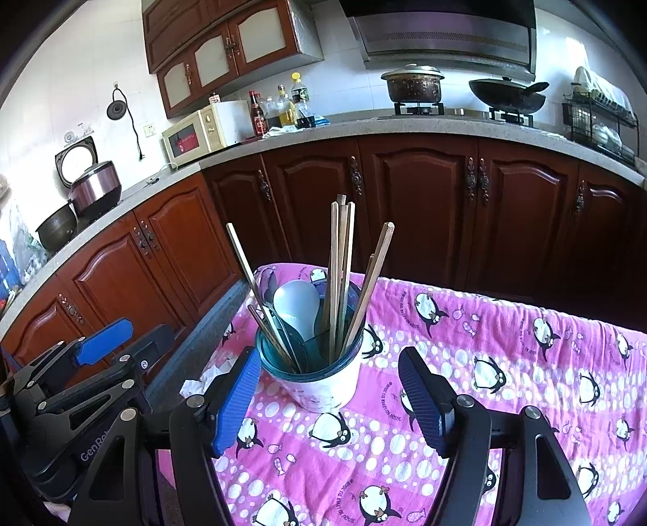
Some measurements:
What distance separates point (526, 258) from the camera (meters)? 0.708 meters
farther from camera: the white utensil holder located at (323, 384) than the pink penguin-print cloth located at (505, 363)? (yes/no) No
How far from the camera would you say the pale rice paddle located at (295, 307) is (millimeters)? 295 millimeters
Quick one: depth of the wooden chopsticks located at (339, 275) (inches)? 9.9 inches
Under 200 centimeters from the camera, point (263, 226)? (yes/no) Yes
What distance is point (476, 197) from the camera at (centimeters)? 67.8 centimeters
